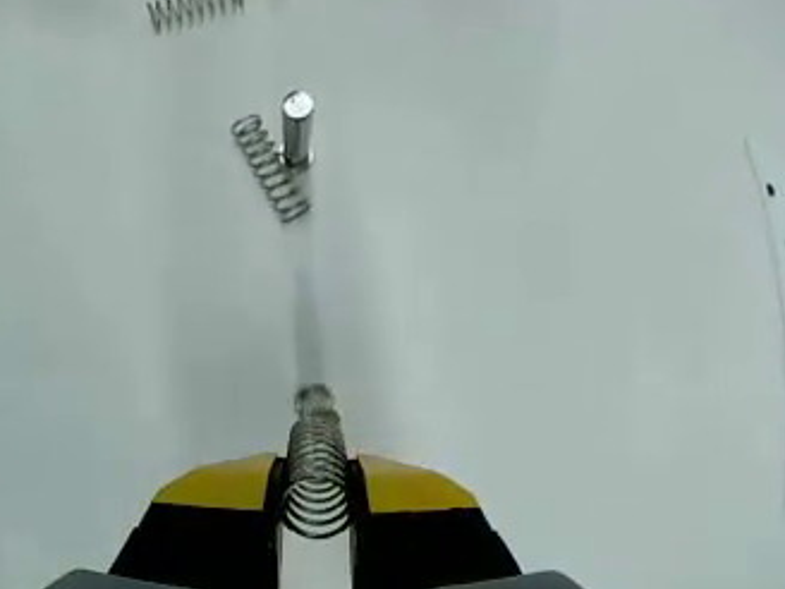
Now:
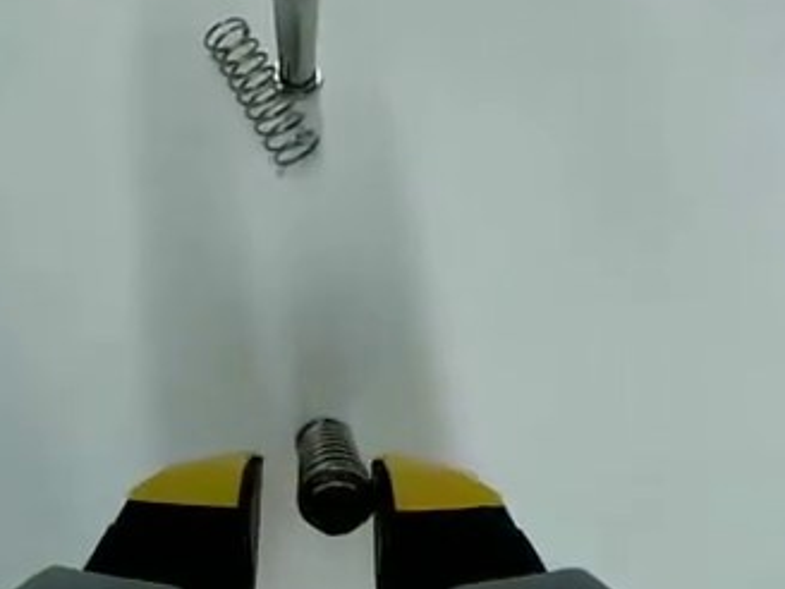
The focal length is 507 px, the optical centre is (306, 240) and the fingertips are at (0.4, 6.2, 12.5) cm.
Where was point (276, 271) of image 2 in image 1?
[280, 299]
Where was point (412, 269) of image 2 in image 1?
[375, 299]
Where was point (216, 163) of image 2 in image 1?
[230, 223]
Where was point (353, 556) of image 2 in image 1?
[332, 558]
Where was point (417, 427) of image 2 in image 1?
[383, 433]
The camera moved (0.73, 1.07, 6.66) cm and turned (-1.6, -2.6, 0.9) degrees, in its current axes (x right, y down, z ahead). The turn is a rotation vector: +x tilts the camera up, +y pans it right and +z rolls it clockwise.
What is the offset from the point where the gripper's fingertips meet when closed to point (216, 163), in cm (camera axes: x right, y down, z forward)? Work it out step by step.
Same point in image 1: (230, 223)
Lens distortion: small
With the camera's turn undone = (230, 223) rotated by (1.6, 2.6, -0.9) degrees = (253, 210)
Parallax in y = 210 − 163 = 47 px
Pixels from centre = 210 − 240 = -30 px
Depth = (focal length × move down − pixels from centre × move ahead) / parallax = (507 × 1.07 − (-30) × 6.66) / 47 = (542.49 − (-199.8)) / 47 = 742.29 / 47 = 15.8 cm
Right of the camera = (x − centre x) × depth / focal length = (216 − 306) × 15.8 / 507 = -2.8 cm
Down from the camera = (y − centre y) × depth / focal length = (163 − 240) × 15.8 / 507 = -2.4 cm
Offset = (right, down, depth) − fingertips = (-2.8, -2.4, 15.8) − (0.4, 6.2, 12.5) = (-3.2, -8.6, 3.3) cm
Between the fingers? no
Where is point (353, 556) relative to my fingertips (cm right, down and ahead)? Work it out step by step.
Same point in image 1: (332, 558)
Lens distortion: too large to triangulate
Depth by eye ≈ 13.8 cm
Right of the camera ≈ 1.5 cm
Down from the camera ≈ 10.0 cm
Offset = (right, down, depth) − fingertips = (1.5, 10.0, 13.8) − (0.4, 6.2, 12.5) = (1.1, 3.8, 1.3) cm
Between the fingers? no
